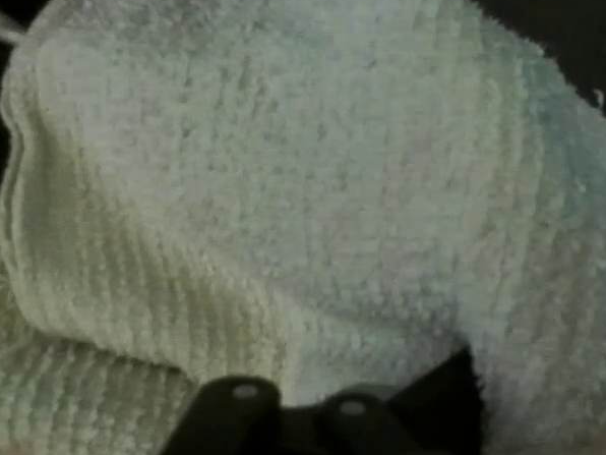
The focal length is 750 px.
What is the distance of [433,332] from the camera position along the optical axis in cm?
13.4

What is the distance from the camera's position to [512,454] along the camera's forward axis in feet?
0.422

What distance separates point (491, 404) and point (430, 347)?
15 mm

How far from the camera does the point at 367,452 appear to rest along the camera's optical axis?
0.102 metres

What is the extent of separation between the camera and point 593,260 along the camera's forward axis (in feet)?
0.402

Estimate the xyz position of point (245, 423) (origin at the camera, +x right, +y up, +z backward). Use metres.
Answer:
(-0.008, -0.030, -0.112)

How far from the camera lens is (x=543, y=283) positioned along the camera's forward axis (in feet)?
0.404

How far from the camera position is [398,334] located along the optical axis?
136 millimetres

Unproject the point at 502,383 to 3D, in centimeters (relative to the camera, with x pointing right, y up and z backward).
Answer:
(3.5, -2.7, -12.6)

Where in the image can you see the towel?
(342, 140)

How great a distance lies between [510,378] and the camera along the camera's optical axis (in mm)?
126

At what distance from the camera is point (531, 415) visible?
12.6cm
